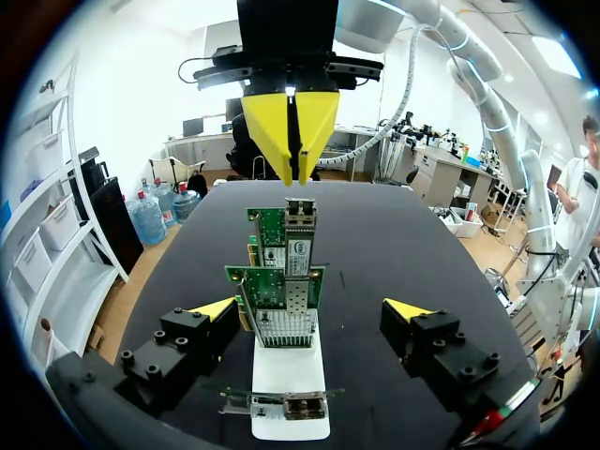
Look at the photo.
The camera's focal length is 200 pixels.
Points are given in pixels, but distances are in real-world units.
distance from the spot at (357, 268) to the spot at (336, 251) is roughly 5.4 cm
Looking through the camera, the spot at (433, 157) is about 151.5 cm away.
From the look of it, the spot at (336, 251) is 36.4 cm from the camera.
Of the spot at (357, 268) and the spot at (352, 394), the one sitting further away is the spot at (357, 268).
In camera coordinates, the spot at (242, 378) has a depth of 16.9 cm.
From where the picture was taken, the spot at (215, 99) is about 228.1 cm away.
